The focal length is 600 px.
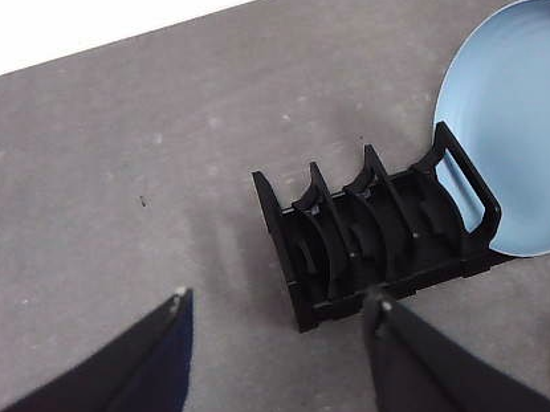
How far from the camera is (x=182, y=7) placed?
2.589 ft

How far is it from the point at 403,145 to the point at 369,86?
9.6cm

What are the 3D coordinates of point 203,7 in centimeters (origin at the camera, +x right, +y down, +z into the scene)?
(-9.6, -26.6, 79.7)

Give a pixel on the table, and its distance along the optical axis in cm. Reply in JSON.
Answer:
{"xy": [45, 200], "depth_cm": 64.4}

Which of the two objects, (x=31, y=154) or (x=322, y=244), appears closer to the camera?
(x=322, y=244)

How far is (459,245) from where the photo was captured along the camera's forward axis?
1.680ft

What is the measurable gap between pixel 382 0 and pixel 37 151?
0.462 m

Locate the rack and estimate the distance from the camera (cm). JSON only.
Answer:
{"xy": [375, 232], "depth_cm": 53.4}

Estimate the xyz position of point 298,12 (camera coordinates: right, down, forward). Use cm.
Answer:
(3.1, -25.2, 77.6)

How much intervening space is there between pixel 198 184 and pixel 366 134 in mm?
185

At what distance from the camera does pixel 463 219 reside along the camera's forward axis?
1.717 ft

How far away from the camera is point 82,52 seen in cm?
79.3

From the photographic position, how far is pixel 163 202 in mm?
619

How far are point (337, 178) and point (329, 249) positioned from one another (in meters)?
0.106

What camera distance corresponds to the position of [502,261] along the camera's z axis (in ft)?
1.700

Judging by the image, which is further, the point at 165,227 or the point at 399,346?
the point at 165,227

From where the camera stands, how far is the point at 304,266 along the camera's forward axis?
525 mm

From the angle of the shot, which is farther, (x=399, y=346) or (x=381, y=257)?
(x=381, y=257)

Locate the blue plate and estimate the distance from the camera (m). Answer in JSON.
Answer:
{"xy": [541, 121], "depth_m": 0.479}

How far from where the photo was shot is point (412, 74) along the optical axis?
26.60 inches
